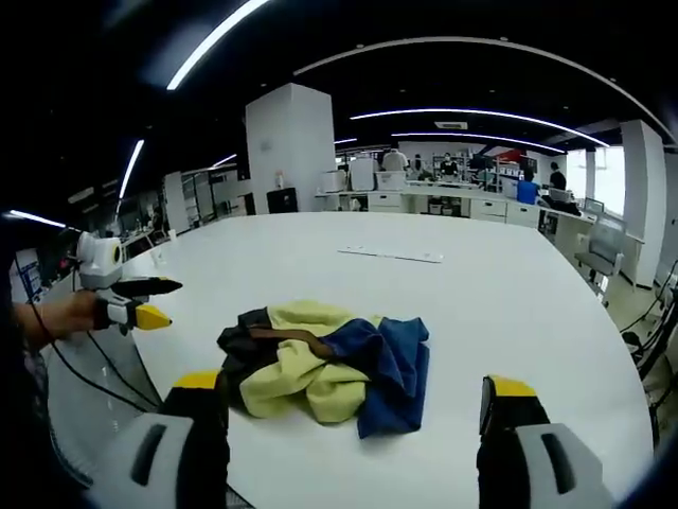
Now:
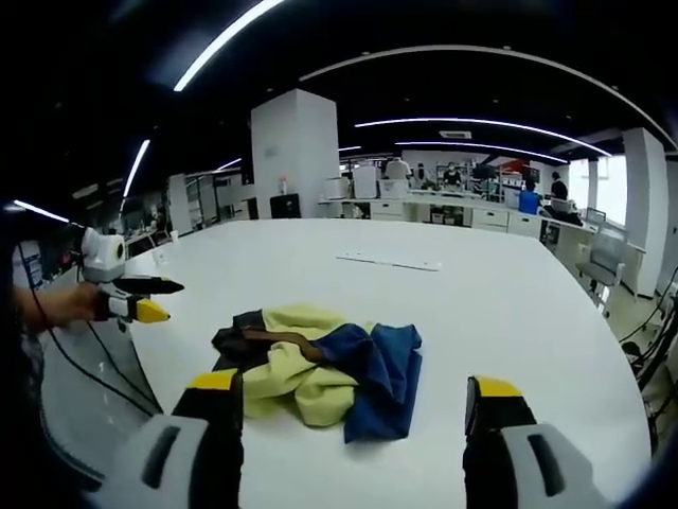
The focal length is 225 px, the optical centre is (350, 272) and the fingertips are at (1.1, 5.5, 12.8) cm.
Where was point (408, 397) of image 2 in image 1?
[418, 390]
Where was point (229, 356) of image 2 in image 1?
[236, 356]
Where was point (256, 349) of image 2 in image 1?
[265, 348]
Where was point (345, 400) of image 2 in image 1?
[357, 395]
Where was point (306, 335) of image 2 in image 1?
[314, 332]
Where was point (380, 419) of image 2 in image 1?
[393, 413]
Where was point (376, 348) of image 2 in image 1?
[386, 343]
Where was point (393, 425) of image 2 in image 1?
[405, 419]
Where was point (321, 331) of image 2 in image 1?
[329, 327]
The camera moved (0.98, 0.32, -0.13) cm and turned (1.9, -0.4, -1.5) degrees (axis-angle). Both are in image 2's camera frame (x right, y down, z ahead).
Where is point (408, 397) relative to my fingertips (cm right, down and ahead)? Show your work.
In image 1: (418, 390)
Lens distortion: too large to triangulate
Depth by eye ≈ 20.4 cm
Right of the camera ≈ 6.1 cm
Down from the camera ≈ 13.1 cm
Offset = (right, down, depth) - fingertips = (6.1, 13.1, 20.4) - (1.1, 5.5, 12.8) = (5.0, 7.6, 7.6) cm
If I closed now, would that point be between the fingertips? no
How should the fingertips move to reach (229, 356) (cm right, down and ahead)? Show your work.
In image 1: (236, 356)
Lens distortion: too large to triangulate
Depth by eye ≈ 27.2 cm
Right of the camera ≈ -17.3 cm
Down from the camera ≈ 12.1 cm
Offset = (right, down, depth) - fingertips = (-17.3, 12.1, 27.2) - (1.1, 5.5, 12.8) = (-18.4, 6.6, 14.4) cm
If I closed now, would that point be between the fingertips? no
